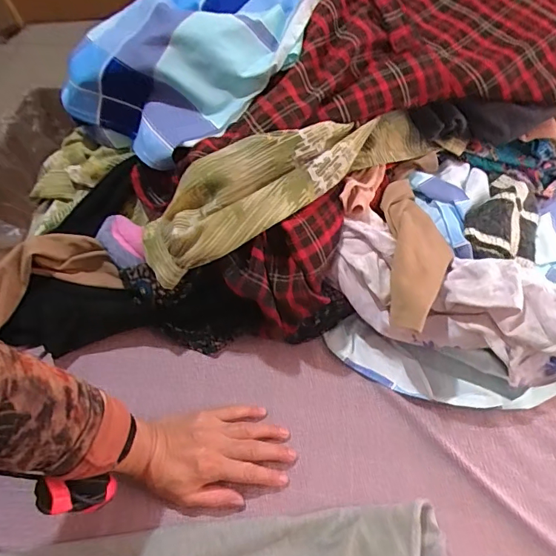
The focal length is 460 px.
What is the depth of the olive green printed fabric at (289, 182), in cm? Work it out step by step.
Edge pixels: (144, 247), (403, 111)
Real size ≈ 33.9 cm
Size in pixels = √((403 − 144)² + (247 − 111)²) = 293 px
Depth = focal length × real size / size in pixels = 460 × 33.9 / 293 = 53.2 cm
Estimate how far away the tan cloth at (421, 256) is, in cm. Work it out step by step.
Edge pixels: (406, 178), (418, 333)
Real size ≈ 17.7 cm
Size in pixels = √((418 − 406)² + (333 − 178)²) = 155 px
Depth = focal length × real size / size in pixels = 460 × 17.7 / 155 = 52.5 cm
